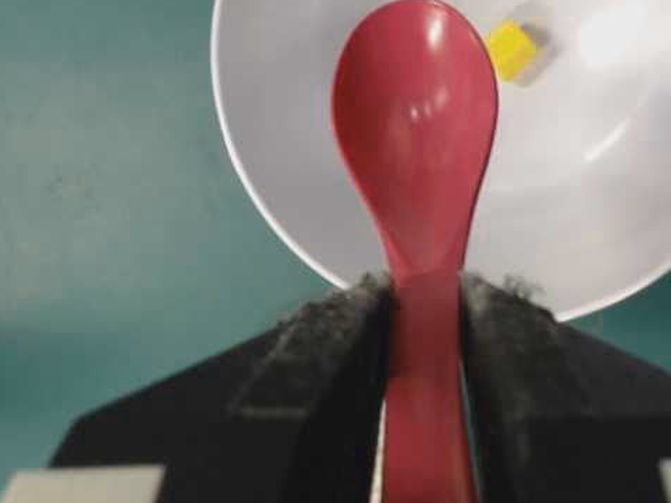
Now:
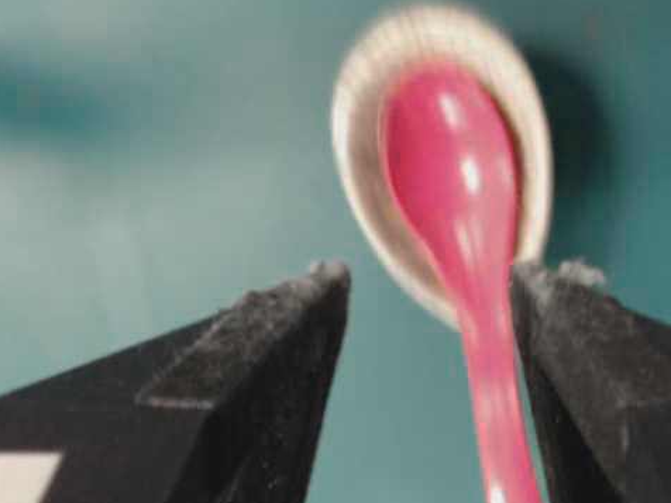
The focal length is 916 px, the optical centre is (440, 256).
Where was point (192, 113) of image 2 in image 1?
[108, 327]
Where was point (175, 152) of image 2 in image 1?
[95, 362]
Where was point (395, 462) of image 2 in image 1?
out of view
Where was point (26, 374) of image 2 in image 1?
out of view
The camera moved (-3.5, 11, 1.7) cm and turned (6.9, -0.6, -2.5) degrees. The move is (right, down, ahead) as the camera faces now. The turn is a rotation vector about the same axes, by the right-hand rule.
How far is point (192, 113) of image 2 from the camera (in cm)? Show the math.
In image 1: (108, 327)
Lens distortion: small
Without the rotation = (108, 327) rotated by (-6.9, 0.6, 2.5) degrees = (108, 424)
Shift in y = 424 − 113 = 311 px
Pixels from centre = 424 − 256 = 168 px
Depth = (focal length × move down − pixels from centre × move ahead) / shift = (916 × 11 − 168 × 1.7) / 311 = (10076 − 285.6) / 311 = 9790.4 / 311 = 31.5 cm
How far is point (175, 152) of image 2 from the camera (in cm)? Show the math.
In image 1: (95, 362)
Lens distortion: small
Without the rotation = (95, 362) rotated by (-6.9, 0.6, 2.5) degrees = (92, 460)
Shift in y = 460 − 152 = 308 px
Pixels from centre = 460 − 256 = 204 px
Depth = (focal length × move down − pixels from centre × move ahead) / shift = (916 × 11 − 204 × 1.7) / 308 = (10076 − 346.8) / 308 = 9729.2 / 308 = 31.6 cm
